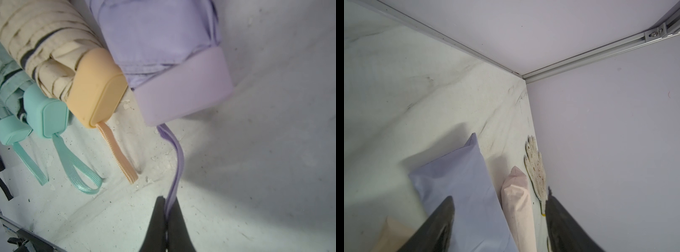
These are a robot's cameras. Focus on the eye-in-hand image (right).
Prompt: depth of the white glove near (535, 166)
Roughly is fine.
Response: Looks like 44 centimeters.

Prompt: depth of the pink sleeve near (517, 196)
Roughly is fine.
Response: Looks like 22 centimeters.

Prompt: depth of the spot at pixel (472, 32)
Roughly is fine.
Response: Looks like 22 centimeters.

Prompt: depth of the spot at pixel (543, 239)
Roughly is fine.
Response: Looks like 42 centimeters.

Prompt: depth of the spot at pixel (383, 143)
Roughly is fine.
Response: Looks like 11 centimeters.

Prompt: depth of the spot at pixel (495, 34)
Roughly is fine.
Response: Looks like 25 centimeters.

